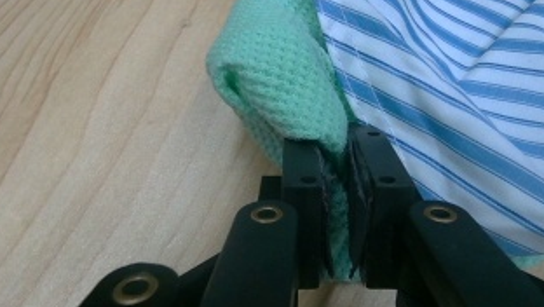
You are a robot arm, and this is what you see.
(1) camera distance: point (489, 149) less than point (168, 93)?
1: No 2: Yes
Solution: 2
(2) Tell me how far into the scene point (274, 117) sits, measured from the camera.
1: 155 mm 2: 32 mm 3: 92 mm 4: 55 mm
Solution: 3
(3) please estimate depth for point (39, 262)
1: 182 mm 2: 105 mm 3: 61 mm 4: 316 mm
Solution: 2
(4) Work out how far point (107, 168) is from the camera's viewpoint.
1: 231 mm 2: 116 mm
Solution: 2
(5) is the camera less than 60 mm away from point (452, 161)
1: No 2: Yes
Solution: 1
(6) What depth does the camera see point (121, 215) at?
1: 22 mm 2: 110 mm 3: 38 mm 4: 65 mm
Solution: 2
